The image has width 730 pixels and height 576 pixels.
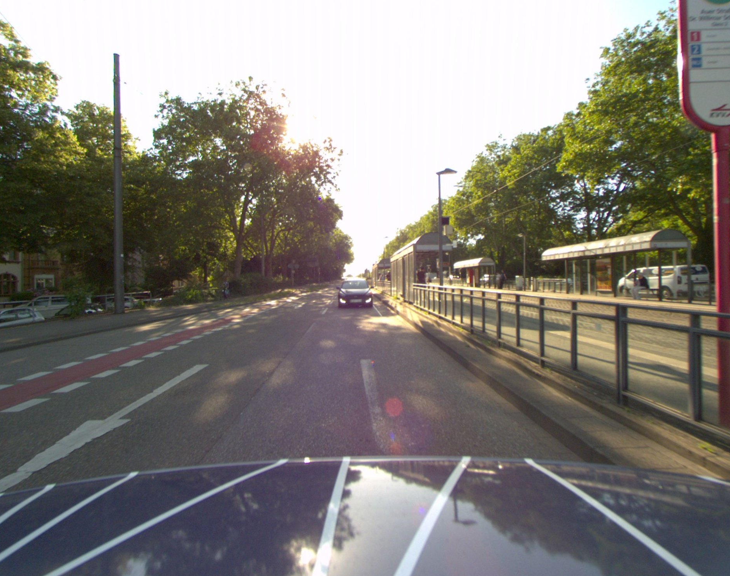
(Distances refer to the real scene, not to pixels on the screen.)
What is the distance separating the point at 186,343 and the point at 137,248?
87.9 feet

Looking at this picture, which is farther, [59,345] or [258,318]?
[258,318]

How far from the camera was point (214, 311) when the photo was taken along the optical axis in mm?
18580

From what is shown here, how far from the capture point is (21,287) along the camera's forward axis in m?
35.0

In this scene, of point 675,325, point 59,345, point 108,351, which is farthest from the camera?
point 675,325

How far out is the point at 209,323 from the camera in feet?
45.0

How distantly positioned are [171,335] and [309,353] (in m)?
5.67

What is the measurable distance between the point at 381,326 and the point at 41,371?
8745mm

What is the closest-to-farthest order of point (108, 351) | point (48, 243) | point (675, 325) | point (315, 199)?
1. point (108, 351)
2. point (675, 325)
3. point (48, 243)
4. point (315, 199)

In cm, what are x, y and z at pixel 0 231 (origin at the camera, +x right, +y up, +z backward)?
(-1866, 286, -1706)

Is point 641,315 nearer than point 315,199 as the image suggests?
Yes

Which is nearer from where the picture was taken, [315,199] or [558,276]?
[315,199]

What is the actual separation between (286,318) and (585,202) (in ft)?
115

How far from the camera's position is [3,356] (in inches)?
321

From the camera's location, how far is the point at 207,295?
2528cm

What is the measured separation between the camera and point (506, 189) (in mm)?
45813

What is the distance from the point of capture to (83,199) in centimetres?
1993

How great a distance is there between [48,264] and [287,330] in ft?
135

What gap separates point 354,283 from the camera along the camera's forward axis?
20026mm

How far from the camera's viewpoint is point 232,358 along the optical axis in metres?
7.55

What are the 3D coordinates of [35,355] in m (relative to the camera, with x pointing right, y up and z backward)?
(-8.15, -1.67, -8.36)

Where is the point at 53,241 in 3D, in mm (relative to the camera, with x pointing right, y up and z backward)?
(-23017, 3417, -24861)

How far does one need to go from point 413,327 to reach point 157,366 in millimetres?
6838
